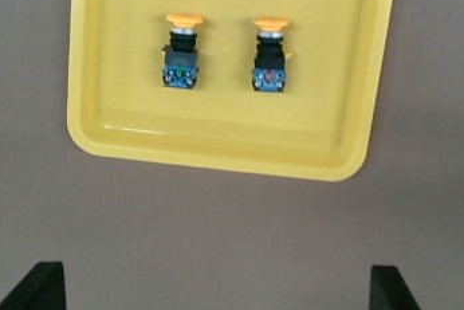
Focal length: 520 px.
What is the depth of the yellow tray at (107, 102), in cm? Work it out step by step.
Actual span ≈ 33.5 cm
Edges: (70, 28), (382, 65)
Apparent span = sqrt((382 - 70)^2 + (65 - 28)^2) = 314 px
Depth = focal length * actual span / apparent span = 520 * 33.5 / 314 = 55.5 cm
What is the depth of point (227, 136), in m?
0.603
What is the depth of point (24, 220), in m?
0.628
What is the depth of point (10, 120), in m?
0.600
